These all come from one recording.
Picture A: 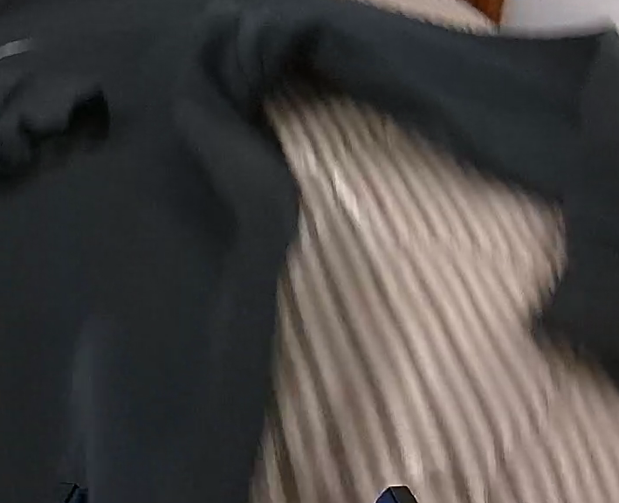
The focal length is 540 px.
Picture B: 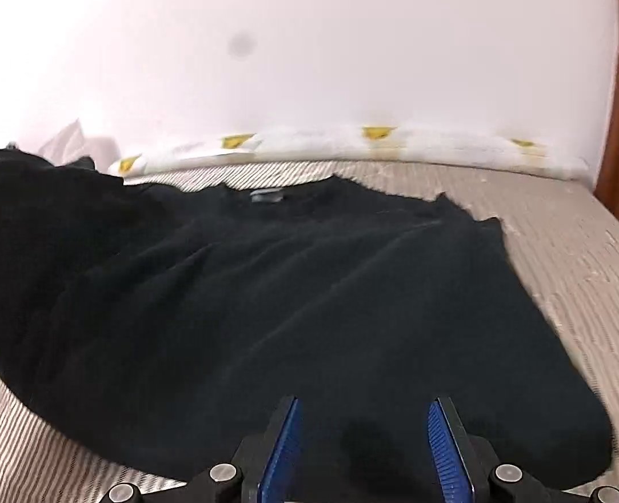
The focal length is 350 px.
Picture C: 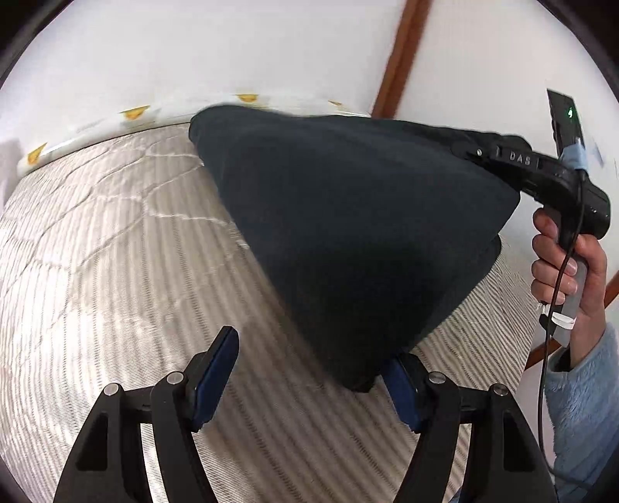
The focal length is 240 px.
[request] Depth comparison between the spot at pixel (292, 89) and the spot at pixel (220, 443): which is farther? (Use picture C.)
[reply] The spot at pixel (292, 89).
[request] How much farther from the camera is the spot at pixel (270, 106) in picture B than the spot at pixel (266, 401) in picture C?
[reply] 47.7 centimeters.
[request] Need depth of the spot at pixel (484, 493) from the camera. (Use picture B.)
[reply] 5.7 centimeters.
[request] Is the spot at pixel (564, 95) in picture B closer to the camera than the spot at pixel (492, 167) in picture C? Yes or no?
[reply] No.
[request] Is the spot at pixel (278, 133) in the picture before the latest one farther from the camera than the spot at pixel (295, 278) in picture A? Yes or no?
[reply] Yes.
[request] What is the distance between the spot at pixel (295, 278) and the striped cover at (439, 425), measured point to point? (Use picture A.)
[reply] 6.9 centimeters.
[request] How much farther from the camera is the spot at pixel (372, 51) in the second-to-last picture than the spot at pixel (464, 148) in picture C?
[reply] 35.9 centimeters.
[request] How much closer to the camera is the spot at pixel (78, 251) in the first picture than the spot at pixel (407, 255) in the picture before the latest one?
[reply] 7.1 centimeters.
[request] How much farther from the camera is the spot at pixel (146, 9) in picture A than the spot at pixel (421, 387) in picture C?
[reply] 28.6 centimeters.
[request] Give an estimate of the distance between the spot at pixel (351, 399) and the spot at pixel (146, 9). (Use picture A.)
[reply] 32.1 centimeters.
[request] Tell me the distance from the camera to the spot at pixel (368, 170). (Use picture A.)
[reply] 22.5 centimeters.
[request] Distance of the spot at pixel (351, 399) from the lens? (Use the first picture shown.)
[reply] 15.3 centimeters.
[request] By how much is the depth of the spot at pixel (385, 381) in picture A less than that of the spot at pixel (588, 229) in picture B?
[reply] 19.4 centimeters.
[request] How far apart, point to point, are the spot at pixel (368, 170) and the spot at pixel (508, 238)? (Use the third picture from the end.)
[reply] 6.3 centimeters.
